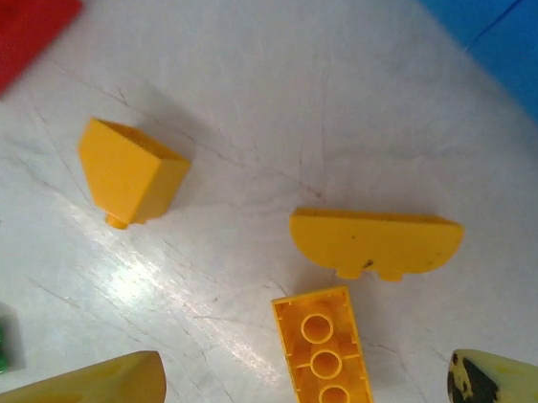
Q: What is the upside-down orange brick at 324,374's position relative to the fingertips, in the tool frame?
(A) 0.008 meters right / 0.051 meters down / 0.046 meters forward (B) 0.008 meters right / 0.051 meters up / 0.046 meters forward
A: (A)
